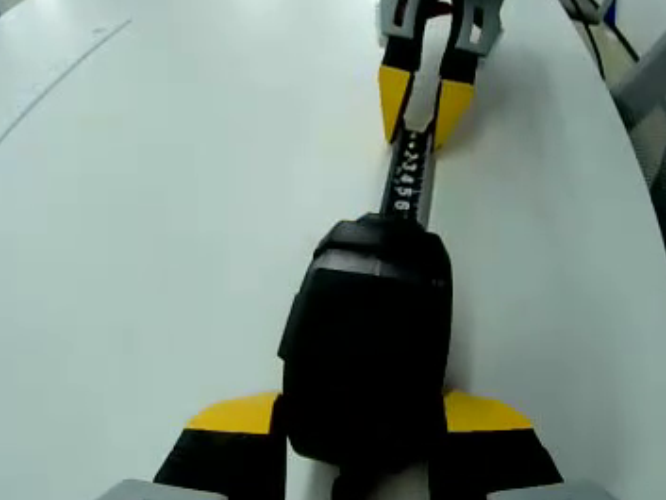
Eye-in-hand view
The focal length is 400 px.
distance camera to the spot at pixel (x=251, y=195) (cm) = 24
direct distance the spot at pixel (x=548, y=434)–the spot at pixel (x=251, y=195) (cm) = 21
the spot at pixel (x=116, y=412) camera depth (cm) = 17
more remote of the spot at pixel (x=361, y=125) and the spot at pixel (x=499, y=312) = spot at pixel (x=361, y=125)
